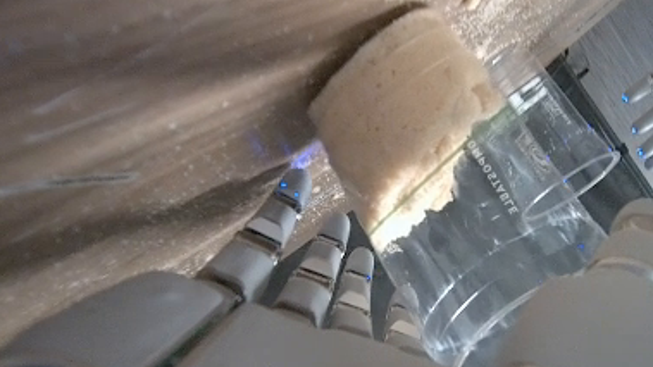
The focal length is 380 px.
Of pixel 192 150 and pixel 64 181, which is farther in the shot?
pixel 192 150

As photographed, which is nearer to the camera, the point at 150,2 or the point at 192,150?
the point at 150,2

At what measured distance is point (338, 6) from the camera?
0.356 ft

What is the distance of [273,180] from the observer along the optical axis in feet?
0.672

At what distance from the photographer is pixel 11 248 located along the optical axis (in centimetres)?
11.1

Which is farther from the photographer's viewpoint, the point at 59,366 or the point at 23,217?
the point at 23,217

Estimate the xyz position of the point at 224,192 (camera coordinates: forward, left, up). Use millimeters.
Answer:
(176, 41, -5)

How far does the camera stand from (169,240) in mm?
183

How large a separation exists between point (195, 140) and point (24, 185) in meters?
0.039

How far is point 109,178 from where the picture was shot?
4.40 inches

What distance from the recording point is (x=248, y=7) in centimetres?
8.9

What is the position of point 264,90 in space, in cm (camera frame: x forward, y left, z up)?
(12.2, 1.7, 2.4)

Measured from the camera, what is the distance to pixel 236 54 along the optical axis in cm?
10.0

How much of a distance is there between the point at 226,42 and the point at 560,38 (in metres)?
0.570

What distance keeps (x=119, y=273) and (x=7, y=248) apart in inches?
2.79

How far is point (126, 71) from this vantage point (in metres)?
0.084

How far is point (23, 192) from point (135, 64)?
0.124ft
